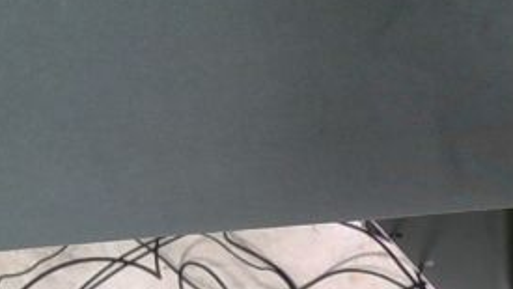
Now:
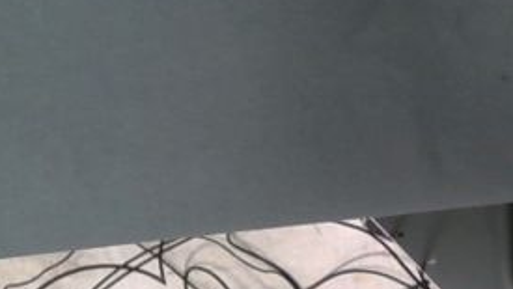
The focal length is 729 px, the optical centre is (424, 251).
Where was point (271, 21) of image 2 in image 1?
[297, 19]
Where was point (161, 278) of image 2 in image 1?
[156, 273]
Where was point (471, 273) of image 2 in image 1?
[468, 275]
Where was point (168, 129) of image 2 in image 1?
[189, 124]
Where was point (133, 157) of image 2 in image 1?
[152, 151]
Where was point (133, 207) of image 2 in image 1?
[150, 202]
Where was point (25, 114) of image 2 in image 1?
[46, 105]
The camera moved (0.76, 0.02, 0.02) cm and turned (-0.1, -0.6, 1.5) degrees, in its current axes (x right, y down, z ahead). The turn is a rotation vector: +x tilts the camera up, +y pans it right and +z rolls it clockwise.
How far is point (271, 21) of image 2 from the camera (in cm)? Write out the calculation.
Match in image 1: (297, 19)
Lens distortion: small
With the camera's turn undone = (297, 19) rotated by (0.1, 0.6, -1.5) degrees = (299, 21)
Parallax in x = 299 - 271 = 28 px
Pixels from centre = 299 - 424 = -125 px
Depth = (focal length × move right - pixels from centre × move ahead) / parallax = (729 × 0.76 - (-125) × 0.02) / 28 = (554.04 - (-2.5)) / 28 = 556.54 / 28 = 19.9 cm
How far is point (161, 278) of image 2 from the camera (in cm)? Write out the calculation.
Match in image 1: (156, 273)
Lens distortion: small
With the camera's turn undone = (156, 273) rotated by (0.1, 0.6, -1.5) degrees = (165, 279)
Parallax in x = 165 - 161 = 4 px, too small to triangulate
Depth ≈ 127.4 cm
